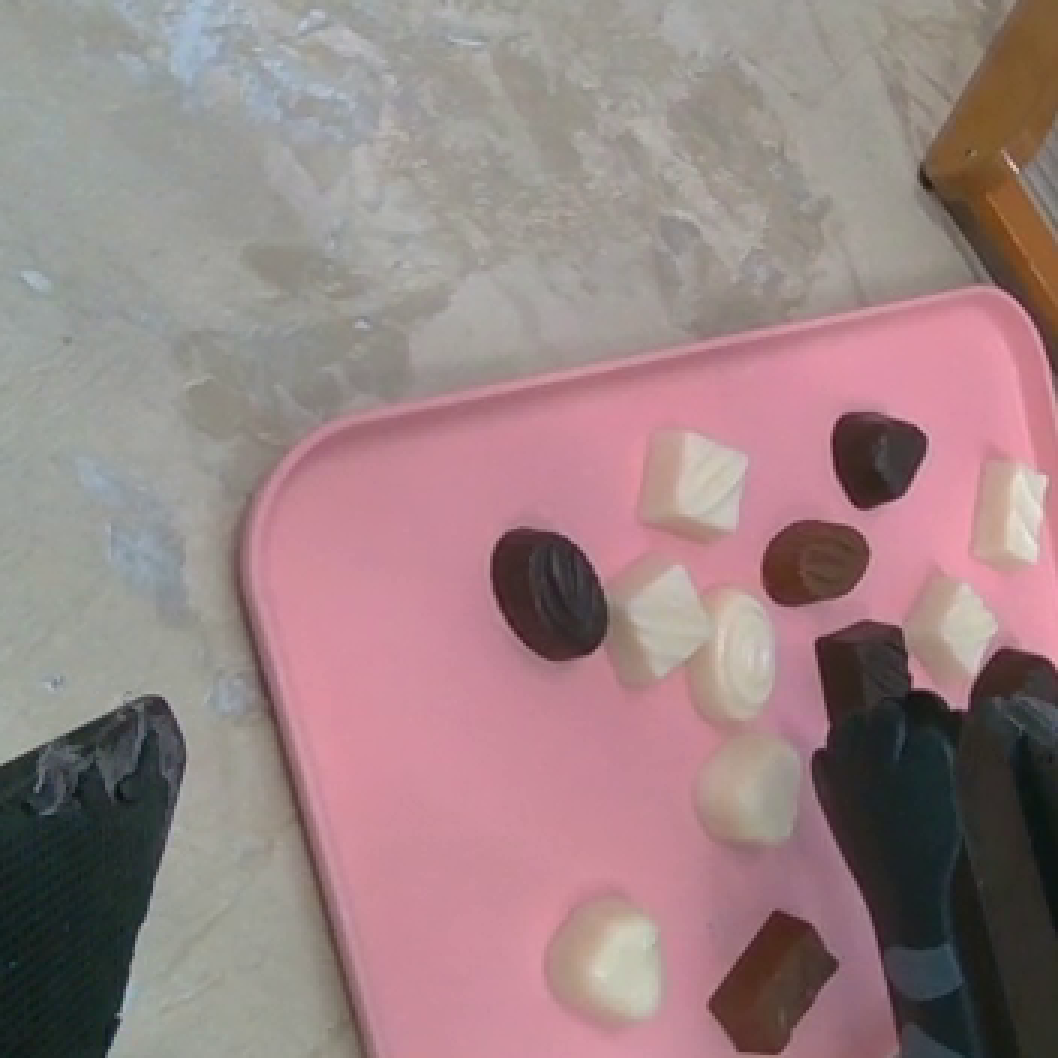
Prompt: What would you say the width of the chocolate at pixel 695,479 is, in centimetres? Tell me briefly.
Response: That'd be about 2.8 cm.

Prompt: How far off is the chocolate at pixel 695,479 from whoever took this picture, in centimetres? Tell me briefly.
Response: Roughly 34.8 cm.

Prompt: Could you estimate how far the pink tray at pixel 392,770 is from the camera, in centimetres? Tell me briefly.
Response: Close to 30.1 cm.

